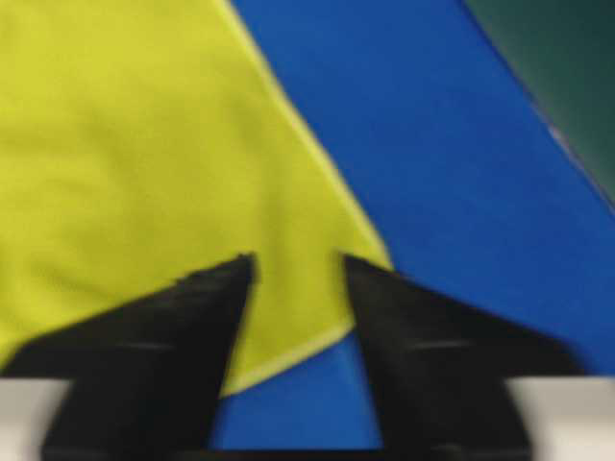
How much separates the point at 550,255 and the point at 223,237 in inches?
6.88

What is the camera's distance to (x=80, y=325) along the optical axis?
0.09m

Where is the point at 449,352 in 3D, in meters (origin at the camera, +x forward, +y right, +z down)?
(0.085, 0.020, 0.015)

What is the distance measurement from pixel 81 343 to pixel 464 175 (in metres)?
0.31

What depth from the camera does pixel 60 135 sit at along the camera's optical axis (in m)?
0.37

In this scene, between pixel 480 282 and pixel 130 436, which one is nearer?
pixel 130 436

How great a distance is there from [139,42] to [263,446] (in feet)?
0.88

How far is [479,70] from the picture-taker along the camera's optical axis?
15.77 inches

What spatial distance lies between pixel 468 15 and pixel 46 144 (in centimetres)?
28.7

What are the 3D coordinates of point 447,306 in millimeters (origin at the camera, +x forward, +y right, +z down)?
(106, 24, 11)

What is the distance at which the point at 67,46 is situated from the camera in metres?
0.40

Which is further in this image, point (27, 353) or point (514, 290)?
point (514, 290)

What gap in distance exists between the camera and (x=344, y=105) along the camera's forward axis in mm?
385

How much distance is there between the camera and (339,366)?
30.6cm

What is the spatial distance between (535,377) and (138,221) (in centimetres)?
27.8

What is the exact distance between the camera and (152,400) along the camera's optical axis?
7.7 cm

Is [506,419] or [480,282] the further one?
[480,282]

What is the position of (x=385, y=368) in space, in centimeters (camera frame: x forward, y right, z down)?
(12.2, 1.6, 2.5)

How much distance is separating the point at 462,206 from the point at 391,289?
0.806 ft

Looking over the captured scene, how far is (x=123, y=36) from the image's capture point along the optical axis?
0.41 metres

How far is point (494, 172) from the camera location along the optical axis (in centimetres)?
36.1
